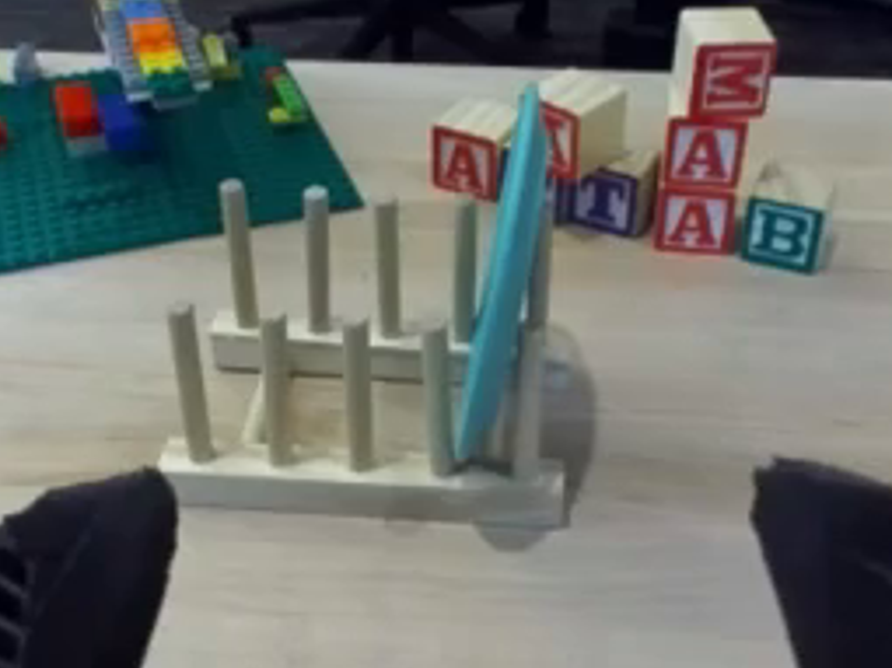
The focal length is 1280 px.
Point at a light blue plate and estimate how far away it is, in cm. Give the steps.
Position in the image: (522, 204)
Edges: (475, 448), (539, 115)
Size in pixels = sqrt((539 - 475)^2 + (448 - 115)^2) = 339 px
Physical size ≈ 9.5 cm
Distance = focal length * physical size / size in pixels = 1280 * 9.5 / 339 = 35.9 cm
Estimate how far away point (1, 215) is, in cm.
52.7
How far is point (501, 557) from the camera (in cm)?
38.4
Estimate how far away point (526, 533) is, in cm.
39.2
